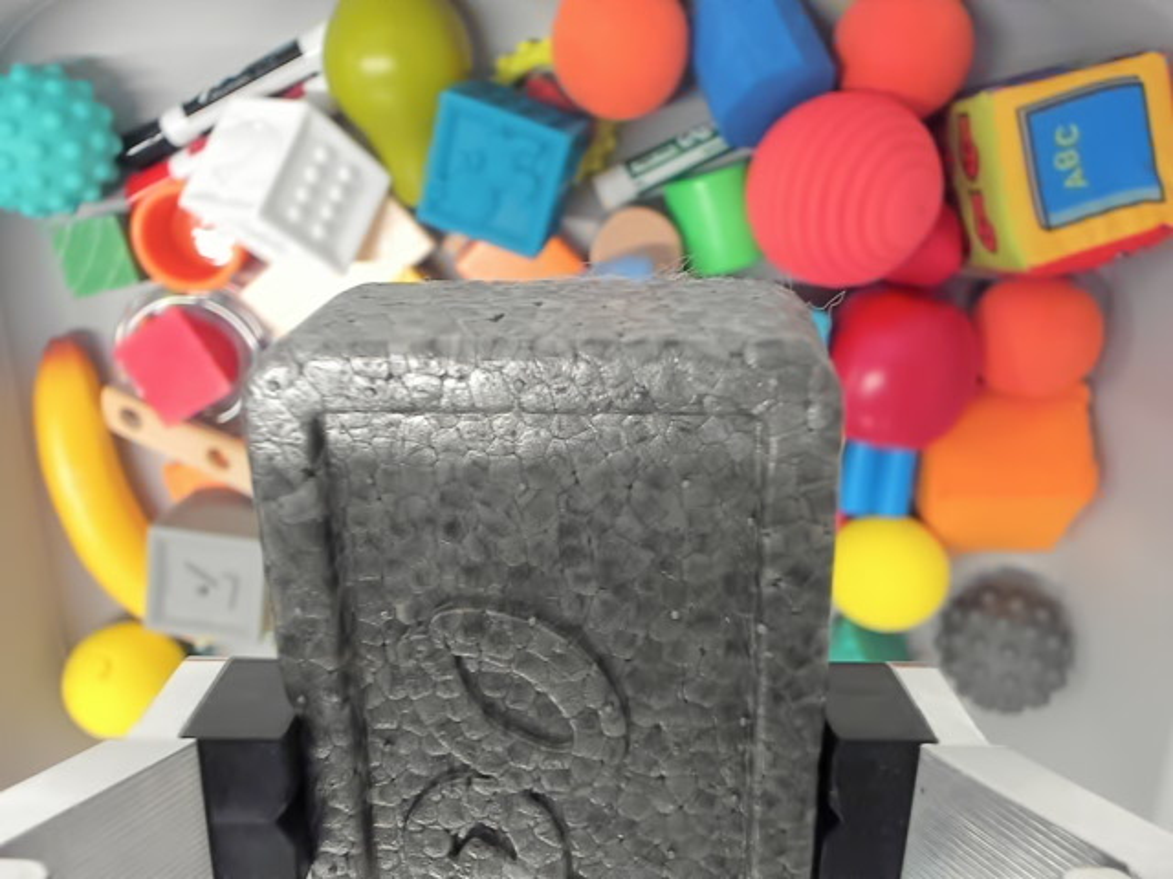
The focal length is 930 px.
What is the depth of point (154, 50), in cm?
45.1
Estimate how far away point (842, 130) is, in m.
0.375
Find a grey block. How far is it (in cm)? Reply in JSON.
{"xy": [547, 499], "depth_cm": 8.3}
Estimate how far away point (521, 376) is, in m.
0.079
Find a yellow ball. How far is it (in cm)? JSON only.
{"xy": [889, 585], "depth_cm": 47.4}
